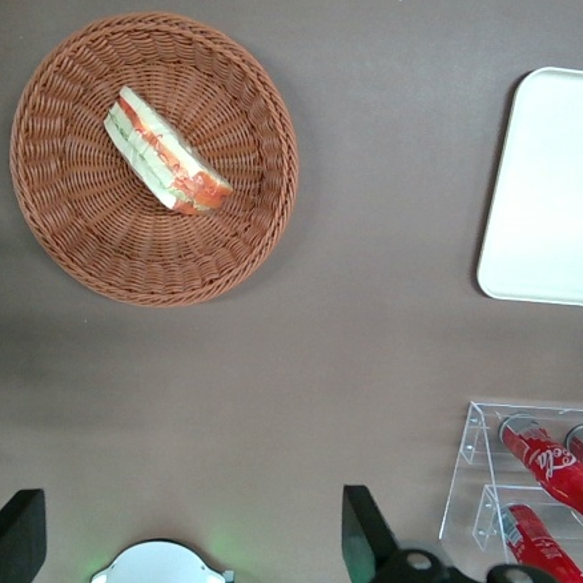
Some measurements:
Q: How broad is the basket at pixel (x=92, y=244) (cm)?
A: Approximately 28.8 cm
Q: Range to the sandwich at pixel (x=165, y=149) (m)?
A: Approximately 0.517 m
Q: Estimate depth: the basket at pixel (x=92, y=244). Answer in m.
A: Approximately 0.564 m
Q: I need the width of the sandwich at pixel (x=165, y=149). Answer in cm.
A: Approximately 5.9 cm
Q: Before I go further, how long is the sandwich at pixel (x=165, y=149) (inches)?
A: Approximately 5.8 in
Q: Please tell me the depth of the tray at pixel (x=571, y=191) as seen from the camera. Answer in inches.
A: Approximately 23.9 in
